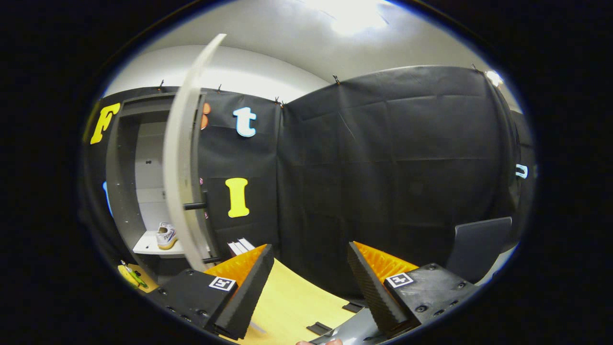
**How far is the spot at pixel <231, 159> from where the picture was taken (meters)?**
0.979

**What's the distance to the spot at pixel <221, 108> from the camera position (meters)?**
0.894

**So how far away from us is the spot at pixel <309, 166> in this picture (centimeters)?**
103.4

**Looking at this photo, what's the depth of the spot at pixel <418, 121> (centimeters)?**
53.8

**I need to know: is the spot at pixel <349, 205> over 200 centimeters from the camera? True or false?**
False

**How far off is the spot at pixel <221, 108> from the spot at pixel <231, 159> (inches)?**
17.8

